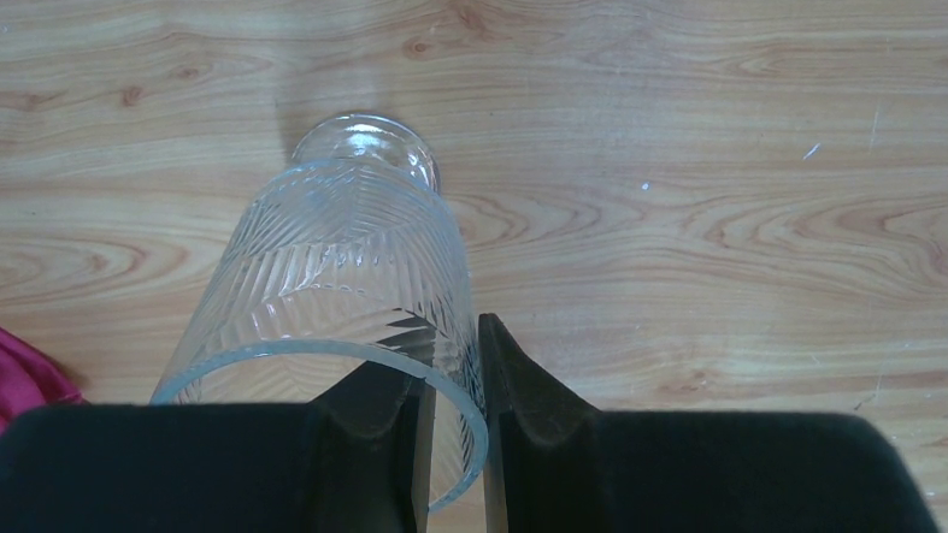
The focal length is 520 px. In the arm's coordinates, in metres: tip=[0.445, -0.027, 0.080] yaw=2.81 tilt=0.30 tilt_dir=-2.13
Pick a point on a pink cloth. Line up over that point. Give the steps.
Pink cloth: at (1, 379)
Spot straight below the gripper: (457, 314)
Offset right in the picture ≈ -0.198 m
Offset up in the picture ≈ -0.077 m
Picture right, in the arm's axes = (cos(yaw), sin(yaw)) = (cos(2.81), sin(2.81)) = (-0.946, 0.326)
Picture up, in the arm's axes = (-sin(yaw), cos(yaw)) = (-0.326, -0.946)
Move = offset right · picture right + offset up · picture up = -0.198 · (-0.946, 0.326) + (-0.077) · (-0.326, -0.946) = (0.212, 0.008) m
Target = tip + move = (0.445, -0.027) + (0.212, 0.008) = (0.657, -0.019) m
Distance to move = √(0.212² + 0.008²) = 0.212 m
Lined up already (within 0.02 m)? 0.212 ≥ 0.02, so no
